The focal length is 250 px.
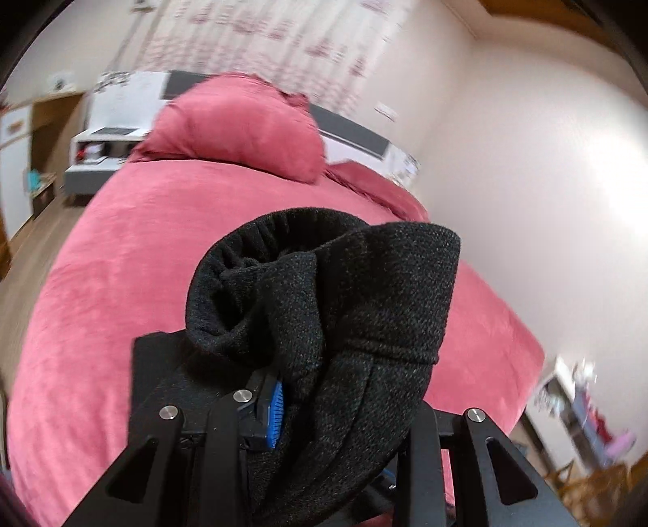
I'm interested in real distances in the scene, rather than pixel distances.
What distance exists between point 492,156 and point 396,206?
3.798 ft

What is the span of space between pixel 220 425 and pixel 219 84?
4.922 ft

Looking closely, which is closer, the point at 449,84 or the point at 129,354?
the point at 129,354

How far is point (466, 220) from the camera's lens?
178.9 cm

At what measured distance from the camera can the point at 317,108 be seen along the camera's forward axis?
1557 millimetres

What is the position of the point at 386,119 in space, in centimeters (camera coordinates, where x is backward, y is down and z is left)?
(-184.5, -144.8, -60.5)

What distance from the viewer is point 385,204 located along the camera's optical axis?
1.36m

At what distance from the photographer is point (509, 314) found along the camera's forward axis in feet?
3.67

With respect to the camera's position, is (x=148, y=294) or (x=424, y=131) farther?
(x=424, y=131)

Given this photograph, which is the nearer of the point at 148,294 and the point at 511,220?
the point at 148,294

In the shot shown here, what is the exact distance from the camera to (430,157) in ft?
6.83

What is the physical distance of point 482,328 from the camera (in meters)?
0.79

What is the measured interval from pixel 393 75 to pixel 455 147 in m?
0.87

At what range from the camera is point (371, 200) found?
1.39m

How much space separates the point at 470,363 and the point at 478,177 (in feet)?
5.82

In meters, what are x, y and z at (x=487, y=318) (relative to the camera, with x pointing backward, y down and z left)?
(-0.884, 0.166, -0.724)

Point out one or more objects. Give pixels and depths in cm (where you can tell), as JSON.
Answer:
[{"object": "pink bedspread", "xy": [162, 264], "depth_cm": 40.1}, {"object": "black knit garment", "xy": [336, 308]}, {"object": "pillow", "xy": [239, 126], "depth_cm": 84.8}]

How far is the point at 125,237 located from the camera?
0.40 metres
